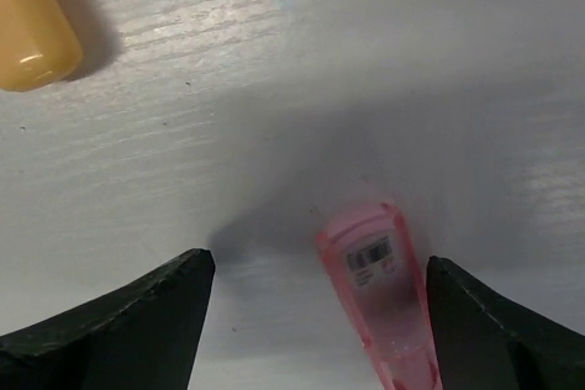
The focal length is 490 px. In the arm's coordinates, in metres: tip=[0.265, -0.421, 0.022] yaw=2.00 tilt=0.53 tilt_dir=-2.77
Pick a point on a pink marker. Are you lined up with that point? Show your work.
Pink marker: pixel (367, 254)
Where the gripper would land: (316, 260)
Gap right in the picture ≈ 0.015 m
Gap up in the picture ≈ 0.005 m
Picture right, in the arm's axes = (cos(yaw), sin(yaw)) = (cos(2.00), sin(2.00)) = (-0.416, 0.909)
Picture up, in the arm's axes = (-sin(yaw), cos(yaw)) = (-0.909, -0.416)
Move = gap right · picture right + gap up · picture up = 0.015 · (-0.416, 0.909) + 0.005 · (-0.909, -0.416) = (-0.011, 0.012) m
New position = tip + move = (0.265, -0.421) + (-0.011, 0.012) = (0.254, -0.409) m
Distance to move = √((-0.011)² + 0.012²) = 0.016 m
Lined up (within 0.02 m)? 0.016 < 0.02, so yes
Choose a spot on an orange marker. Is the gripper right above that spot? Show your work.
Orange marker: pixel (3, 3)
Where the gripper would land: (316, 260)
Gap right in the picture ≈ -0.072 m
Gap up in the picture ≈ 0.074 m
Picture right, in the arm's axes = (cos(yaw), sin(yaw)) = (cos(2.00), sin(2.00)) = (-0.416, 0.909)
Picture up, in the arm's axes = (-sin(yaw), cos(yaw)) = (-0.909, -0.416)
Move = gap right · picture right + gap up · picture up = -0.072 · (-0.416, 0.909) + 0.074 · (-0.909, -0.416) = (-0.037, -0.096) m
New position = tip + move = (0.265, -0.421) + (-0.037, -0.096) = (0.228, -0.517) m
Distance to move = √((-0.037)² + (-0.096)²) = 0.103 m
Lined up (within 0.02 m)? 0.103 ≥ 0.02, so no
